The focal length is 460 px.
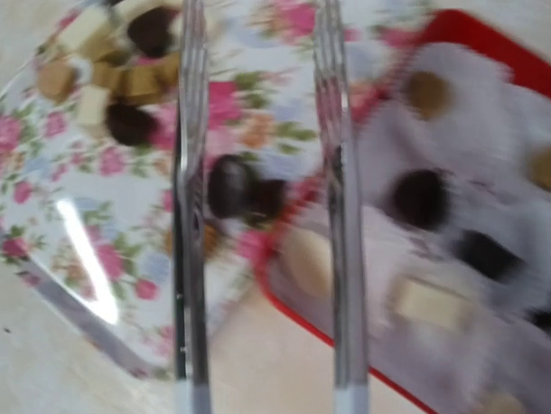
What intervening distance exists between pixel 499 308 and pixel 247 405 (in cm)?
14.6

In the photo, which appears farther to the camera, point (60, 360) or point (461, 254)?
point (60, 360)

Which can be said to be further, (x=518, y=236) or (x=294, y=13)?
(x=294, y=13)

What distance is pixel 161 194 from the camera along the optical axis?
0.270m

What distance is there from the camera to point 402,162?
265 millimetres

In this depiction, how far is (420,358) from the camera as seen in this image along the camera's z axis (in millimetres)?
237

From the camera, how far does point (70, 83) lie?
0.289m

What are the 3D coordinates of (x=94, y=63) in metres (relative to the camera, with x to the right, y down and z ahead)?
(-0.114, -0.091, 0.272)

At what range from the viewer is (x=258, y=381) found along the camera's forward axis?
0.246 metres

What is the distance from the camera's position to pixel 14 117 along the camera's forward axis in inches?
11.51

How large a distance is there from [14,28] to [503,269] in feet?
1.235

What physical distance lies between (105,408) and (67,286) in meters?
0.077

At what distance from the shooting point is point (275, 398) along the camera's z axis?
0.243 m

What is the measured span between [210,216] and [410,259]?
114 millimetres

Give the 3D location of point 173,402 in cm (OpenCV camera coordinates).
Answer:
(-5.7, 11.1, 24.5)

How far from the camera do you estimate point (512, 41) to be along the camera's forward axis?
0.726 feet

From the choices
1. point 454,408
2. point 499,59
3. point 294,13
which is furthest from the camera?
point 294,13

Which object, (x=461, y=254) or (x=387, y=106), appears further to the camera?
(x=387, y=106)

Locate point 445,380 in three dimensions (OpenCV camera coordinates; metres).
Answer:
(0.092, 0.093, 0.231)

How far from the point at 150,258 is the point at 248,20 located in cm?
16.7

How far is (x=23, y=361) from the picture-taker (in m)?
0.257

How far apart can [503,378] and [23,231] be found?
0.302 metres

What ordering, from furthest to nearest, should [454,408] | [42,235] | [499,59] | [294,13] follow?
[294,13] → [42,235] → [499,59] → [454,408]
